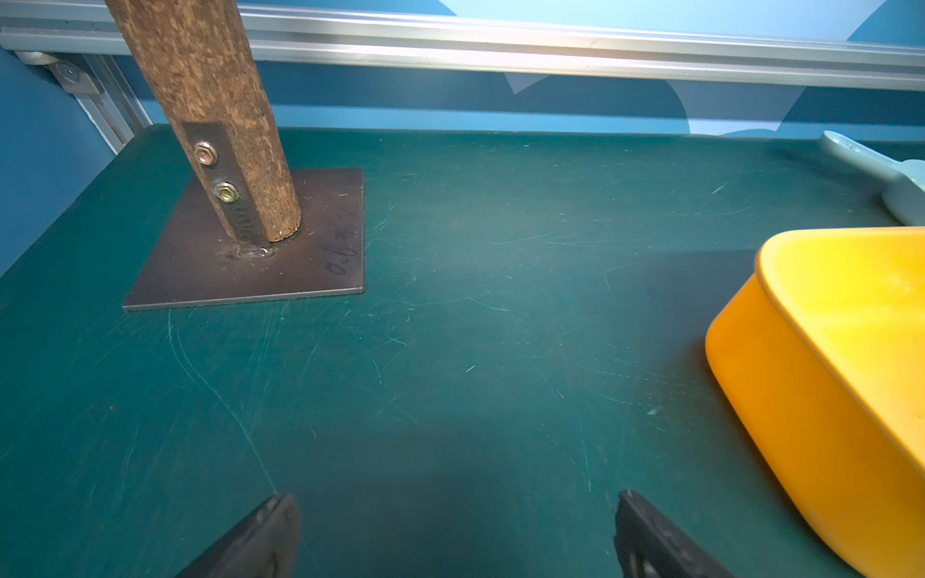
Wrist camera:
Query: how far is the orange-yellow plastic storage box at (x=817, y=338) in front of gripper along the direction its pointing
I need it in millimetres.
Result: 48mm
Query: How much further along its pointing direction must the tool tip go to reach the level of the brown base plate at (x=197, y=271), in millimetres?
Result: 135mm
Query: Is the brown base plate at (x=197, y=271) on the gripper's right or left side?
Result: Left
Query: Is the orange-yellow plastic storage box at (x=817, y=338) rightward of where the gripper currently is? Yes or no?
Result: Yes
